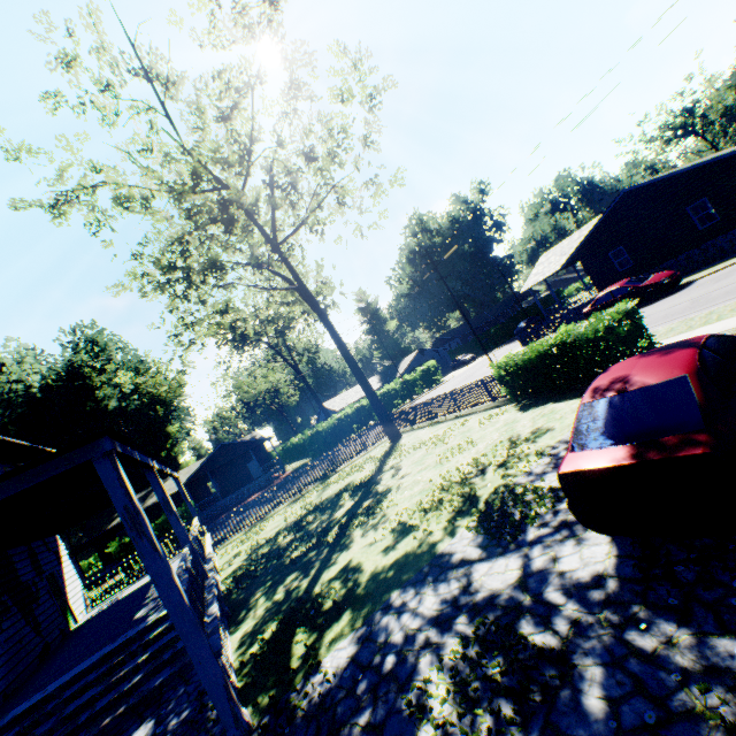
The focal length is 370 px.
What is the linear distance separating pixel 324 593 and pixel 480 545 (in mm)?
3534

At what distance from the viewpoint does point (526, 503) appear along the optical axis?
21.6ft

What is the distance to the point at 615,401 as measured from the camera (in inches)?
183

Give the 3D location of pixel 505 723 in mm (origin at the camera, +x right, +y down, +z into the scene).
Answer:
(1208, 3128, 3234)

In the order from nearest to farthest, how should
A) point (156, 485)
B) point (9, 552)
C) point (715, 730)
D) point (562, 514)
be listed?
point (715, 730) < point (562, 514) < point (156, 485) < point (9, 552)

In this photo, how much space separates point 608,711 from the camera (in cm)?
291

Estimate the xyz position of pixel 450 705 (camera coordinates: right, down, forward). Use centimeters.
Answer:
(82, 338, 369)

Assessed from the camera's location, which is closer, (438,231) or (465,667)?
(465,667)

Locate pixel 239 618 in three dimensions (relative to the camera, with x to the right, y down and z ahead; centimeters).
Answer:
(-307, 598, 880)

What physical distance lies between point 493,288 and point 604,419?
77.1m

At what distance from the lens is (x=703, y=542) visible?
3912 mm

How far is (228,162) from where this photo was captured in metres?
16.4

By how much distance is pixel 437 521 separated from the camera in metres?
7.83

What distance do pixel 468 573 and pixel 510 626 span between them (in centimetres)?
140

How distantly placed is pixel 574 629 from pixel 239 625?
757 cm

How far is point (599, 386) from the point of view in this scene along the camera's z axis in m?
5.18

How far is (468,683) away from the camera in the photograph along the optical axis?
378 centimetres

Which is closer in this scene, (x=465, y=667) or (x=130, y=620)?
(x=465, y=667)

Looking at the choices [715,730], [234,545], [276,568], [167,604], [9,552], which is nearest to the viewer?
[715,730]

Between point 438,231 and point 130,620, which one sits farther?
point 438,231

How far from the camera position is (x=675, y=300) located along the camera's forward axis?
1680 cm

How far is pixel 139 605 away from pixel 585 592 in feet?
40.9

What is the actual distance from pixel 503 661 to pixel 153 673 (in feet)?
28.6
